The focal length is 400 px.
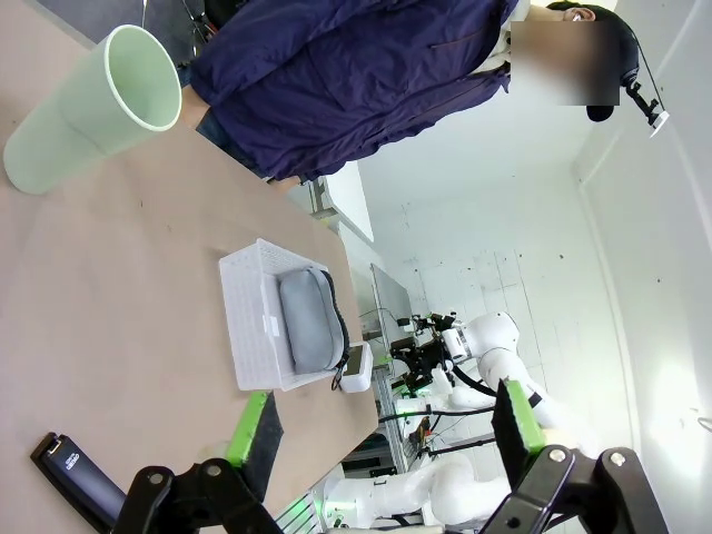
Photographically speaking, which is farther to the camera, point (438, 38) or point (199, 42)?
point (199, 42)

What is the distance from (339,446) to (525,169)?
335.1cm

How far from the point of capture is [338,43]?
587mm

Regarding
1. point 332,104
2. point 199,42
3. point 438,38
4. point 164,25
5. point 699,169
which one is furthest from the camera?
point 199,42

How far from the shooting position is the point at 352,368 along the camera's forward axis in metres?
0.929

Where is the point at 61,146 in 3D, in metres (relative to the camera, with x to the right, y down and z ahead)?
(-0.215, -0.093, 0.227)

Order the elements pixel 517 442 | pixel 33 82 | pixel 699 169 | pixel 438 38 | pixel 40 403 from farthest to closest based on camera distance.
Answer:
pixel 699 169
pixel 438 38
pixel 33 82
pixel 40 403
pixel 517 442

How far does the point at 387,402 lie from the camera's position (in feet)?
6.611

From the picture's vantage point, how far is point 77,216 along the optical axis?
327mm

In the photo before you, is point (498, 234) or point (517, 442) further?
point (498, 234)

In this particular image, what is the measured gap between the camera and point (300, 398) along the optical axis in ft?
2.345

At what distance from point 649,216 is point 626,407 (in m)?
1.721

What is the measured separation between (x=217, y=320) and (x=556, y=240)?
3526 millimetres

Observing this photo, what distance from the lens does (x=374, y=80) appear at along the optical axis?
0.630m

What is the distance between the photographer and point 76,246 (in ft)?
1.052

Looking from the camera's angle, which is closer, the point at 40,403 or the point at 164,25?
the point at 40,403

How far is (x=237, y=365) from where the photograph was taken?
54.0 cm

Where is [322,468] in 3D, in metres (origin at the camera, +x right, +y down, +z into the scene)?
(-0.069, 0.376, 0.716)

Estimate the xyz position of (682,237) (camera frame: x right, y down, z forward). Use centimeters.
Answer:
(208.9, -23.5, 199.2)

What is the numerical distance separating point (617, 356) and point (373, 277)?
2513mm

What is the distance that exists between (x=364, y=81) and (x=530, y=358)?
324.8cm

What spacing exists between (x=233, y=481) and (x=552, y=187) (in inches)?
156.59

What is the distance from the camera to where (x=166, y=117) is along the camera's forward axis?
265mm
